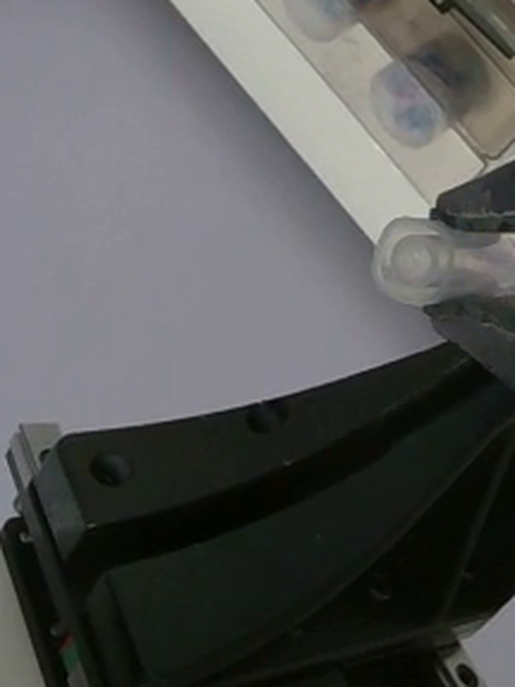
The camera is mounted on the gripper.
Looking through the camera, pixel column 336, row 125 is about seventy-seven centimetres away.
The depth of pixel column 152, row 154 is eighty-five centimetres.
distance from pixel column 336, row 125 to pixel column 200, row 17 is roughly eighteen centimetres
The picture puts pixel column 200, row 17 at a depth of eighty-three centimetres.
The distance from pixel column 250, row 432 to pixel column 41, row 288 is sixty-three centimetres.
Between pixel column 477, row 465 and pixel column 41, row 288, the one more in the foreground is pixel column 477, row 465.
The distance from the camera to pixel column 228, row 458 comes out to eighteen centimetres.
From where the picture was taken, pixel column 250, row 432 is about nineteen centimetres away.
